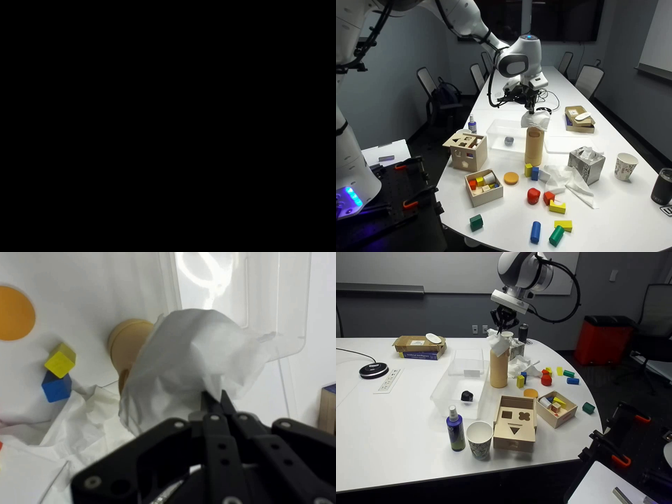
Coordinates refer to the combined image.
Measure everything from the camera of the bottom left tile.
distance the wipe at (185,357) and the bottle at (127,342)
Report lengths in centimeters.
17.9cm
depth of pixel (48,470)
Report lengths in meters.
0.456m
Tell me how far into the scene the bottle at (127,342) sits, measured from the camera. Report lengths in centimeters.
32.6cm
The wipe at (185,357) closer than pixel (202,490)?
no
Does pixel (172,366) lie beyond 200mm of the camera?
no
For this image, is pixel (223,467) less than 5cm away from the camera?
no
